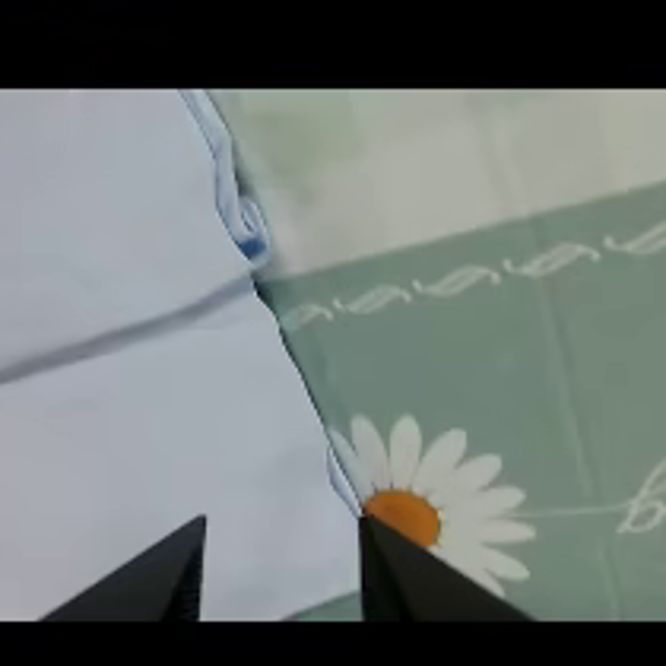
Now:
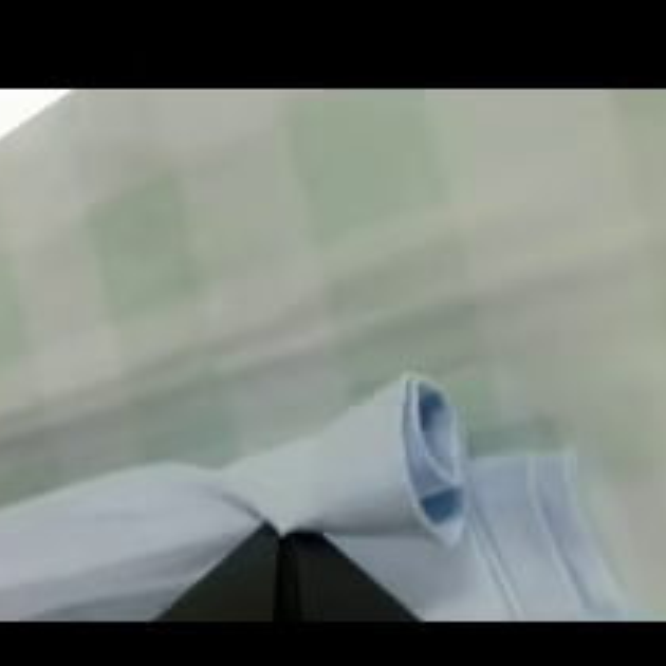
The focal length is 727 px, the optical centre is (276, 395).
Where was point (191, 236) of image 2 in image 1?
out of view
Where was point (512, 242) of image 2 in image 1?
out of view
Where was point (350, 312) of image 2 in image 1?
out of view
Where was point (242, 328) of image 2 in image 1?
out of view
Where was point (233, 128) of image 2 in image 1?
out of view
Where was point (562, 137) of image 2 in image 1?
out of view
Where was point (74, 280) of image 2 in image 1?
out of view
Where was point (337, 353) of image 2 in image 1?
out of view
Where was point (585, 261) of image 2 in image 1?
out of view
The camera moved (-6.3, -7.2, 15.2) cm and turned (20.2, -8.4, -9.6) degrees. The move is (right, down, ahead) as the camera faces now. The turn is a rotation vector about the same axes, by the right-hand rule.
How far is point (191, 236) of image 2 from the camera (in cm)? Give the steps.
In image 1: out of view, so can't triangulate
Depth ≈ 21.2 cm
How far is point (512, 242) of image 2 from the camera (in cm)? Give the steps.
In image 1: out of view, so can't triangulate
Depth ≈ 16.7 cm
